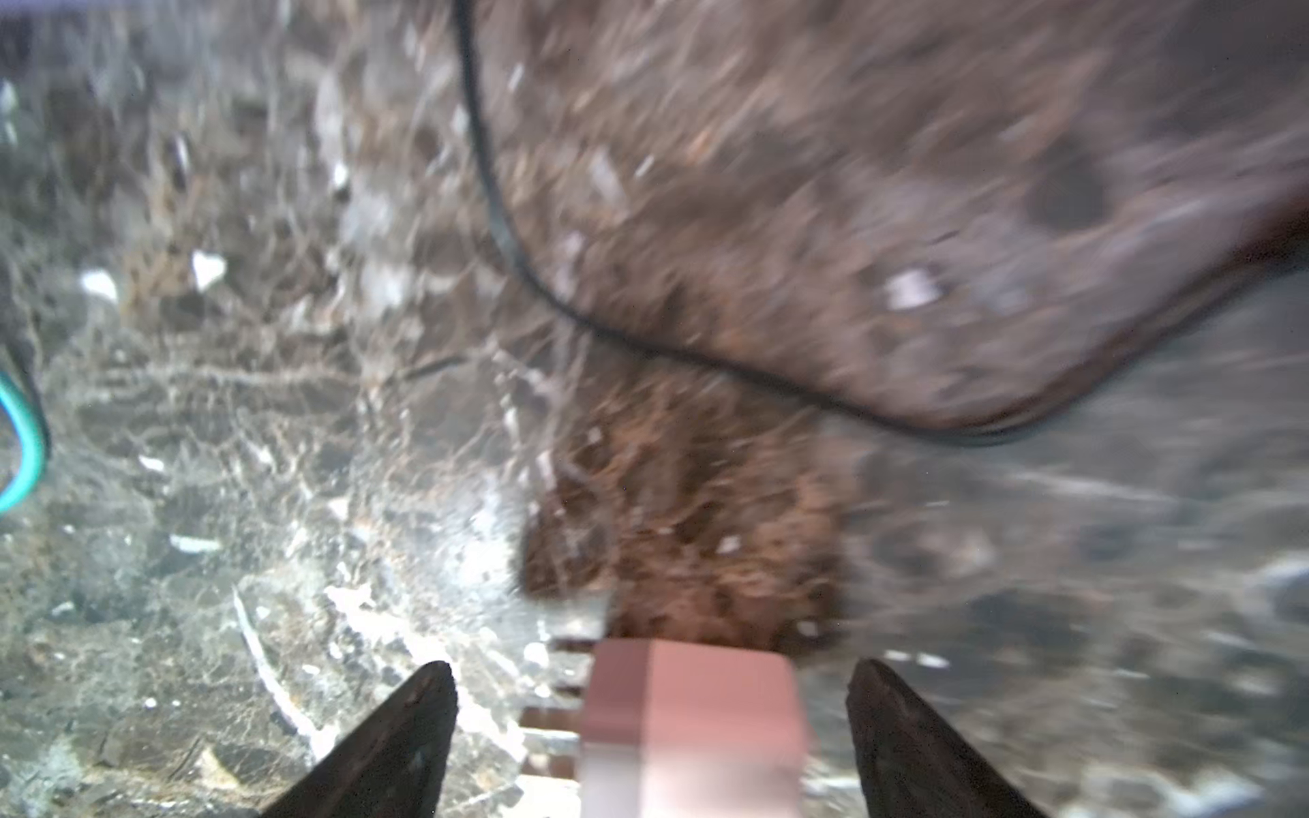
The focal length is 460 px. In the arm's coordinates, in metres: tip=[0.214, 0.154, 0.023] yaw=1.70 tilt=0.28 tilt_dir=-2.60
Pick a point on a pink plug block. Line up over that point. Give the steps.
Pink plug block: pixel (694, 723)
Going straight down, the gripper lands at: (651, 682)
Offset right in the picture ~ 0.009 m
Offset up in the picture ~ -0.003 m
Picture right, in the arm's axes = (cos(yaw), sin(yaw)) = (cos(1.70), sin(1.70)) = (-0.129, 0.992)
Picture up, in the arm's axes = (-sin(yaw), cos(yaw)) = (-0.992, -0.129)
Move = offset right * picture right + offset up * picture up = 0.009 * (-0.129, 0.992) + (-0.003) * (-0.992, -0.129) = (0.002, 0.009) m
Goal = tip + move = (0.214, 0.154) + (0.002, 0.009) = (0.216, 0.163) m
Distance to move = sqrt(0.002**2 + 0.009**2) = 0.009 m
Already lined up (within 0.02 m)? 0.009 < 0.02, so yes
